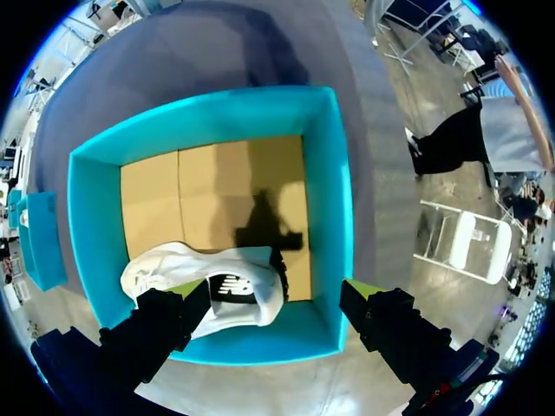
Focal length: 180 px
1. The spot at <400, 175> nearer to the lens than the spot at <136, 151>? (Y/N)
N
2. Can you tell how far the spot at <369, 156> is from the camera? Answer in a sentence.
I'd say 29.6 cm.
3. hey which is further back, the spot at <256, 74> or the spot at <227, 310>
Answer in a sentence.
That would be the spot at <256, 74>.
4. does the spot at <187, 254> exceed 60 cm in distance from the camera
(Y/N)
N
5. what is distance between the spot at <256, 74> and the spot at <136, 151>
Tell me briefly.
About 25.2 cm.
6. If I'm looking through this camera, how far away is the spot at <387, 235>? Tell me briefly.
30.8 cm, roughly.
